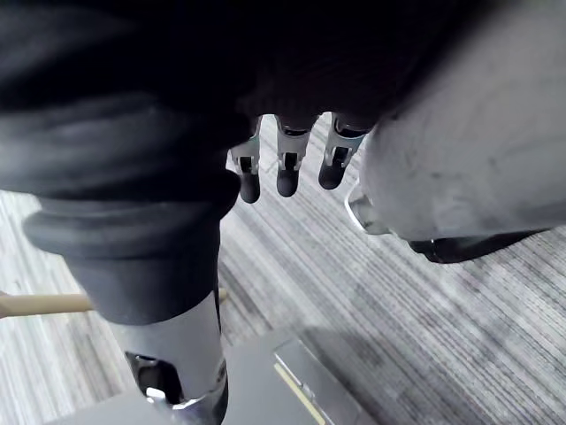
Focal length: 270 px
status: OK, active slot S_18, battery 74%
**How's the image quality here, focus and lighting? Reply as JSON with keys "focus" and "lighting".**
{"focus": "soft, nearest parts blurry", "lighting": "bright surface, dark shadow at top"}

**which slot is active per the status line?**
S_18

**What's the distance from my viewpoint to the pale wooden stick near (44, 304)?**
12.8in

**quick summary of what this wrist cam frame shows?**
A close-up of a robot hand's black, grey and silver fingers over a grey striped surface, with a wooden stick at the left and a flat grey object at the bottom.

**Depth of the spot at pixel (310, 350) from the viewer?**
19.4in

